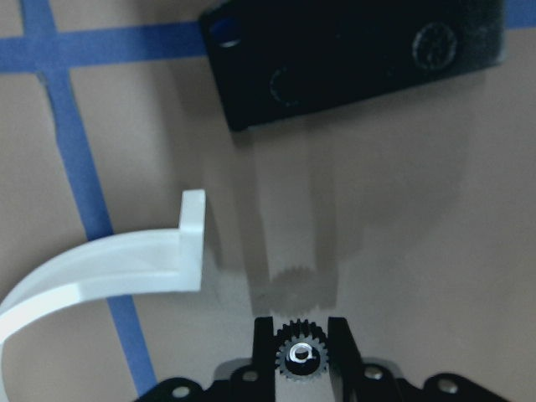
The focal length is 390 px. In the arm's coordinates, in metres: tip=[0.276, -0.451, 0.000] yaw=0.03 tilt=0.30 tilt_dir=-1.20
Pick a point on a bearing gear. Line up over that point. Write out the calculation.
Bearing gear: at (302, 349)
Spot straight below the gripper: (300, 341)
Gap right in the picture ≈ 0.000 m
Gap up in the picture ≈ 0.003 m
Picture right, in the arm's axes = (cos(yaw), sin(yaw)) = (cos(0.03), sin(0.03)) = (1.000, 0.030)
Picture up, in the arm's axes = (-sin(yaw), cos(yaw)) = (-0.030, 1.000)
Move = gap right * picture right + gap up * picture up = 0.000 * (1.000, 0.030) + 0.003 * (-0.030, 1.000) = (0.000, 0.003) m
New position = tip + move = (0.276, -0.451) + (0.000, 0.003) = (0.276, -0.448) m
Length of the move = sqrt(0.000^2 + 0.003^2) = 0.003 m
Lined up before the move (within 0.02 m)? 0.003 < 0.02, so yes
